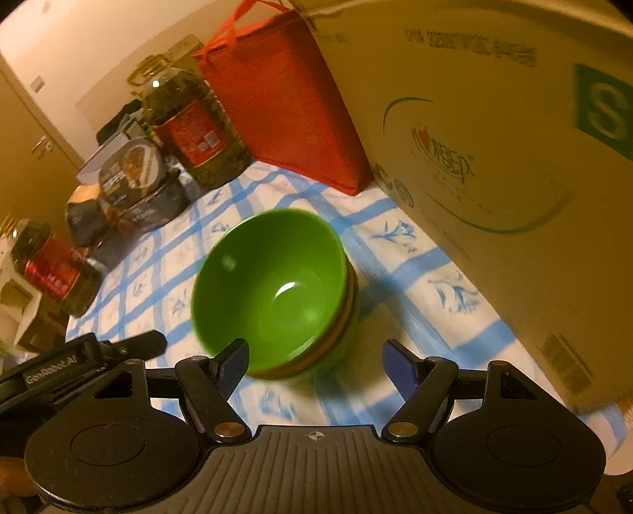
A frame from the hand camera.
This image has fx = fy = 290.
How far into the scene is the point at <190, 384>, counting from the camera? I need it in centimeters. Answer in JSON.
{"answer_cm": 7.5}

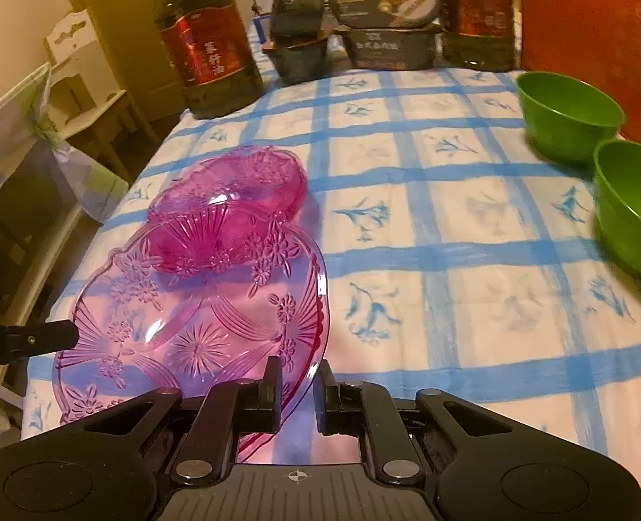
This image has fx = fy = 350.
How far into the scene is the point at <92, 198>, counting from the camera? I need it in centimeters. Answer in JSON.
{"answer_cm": 82.2}

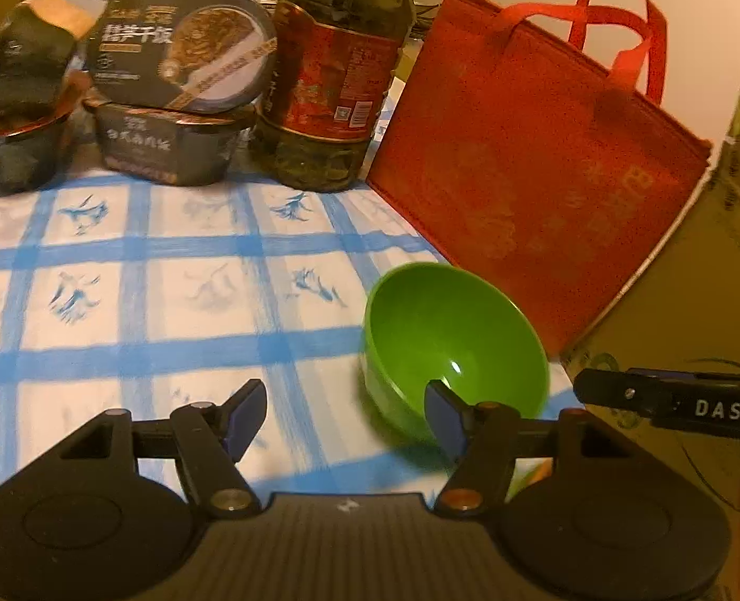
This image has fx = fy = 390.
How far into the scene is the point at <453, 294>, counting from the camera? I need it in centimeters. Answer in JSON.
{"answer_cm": 32.2}

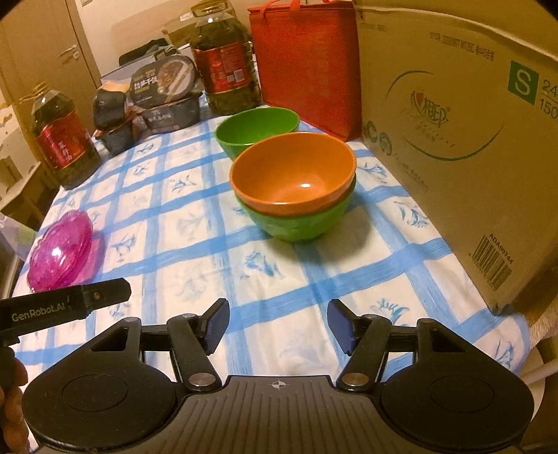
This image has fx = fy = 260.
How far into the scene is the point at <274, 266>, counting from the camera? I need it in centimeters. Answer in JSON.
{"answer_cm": 32.5}

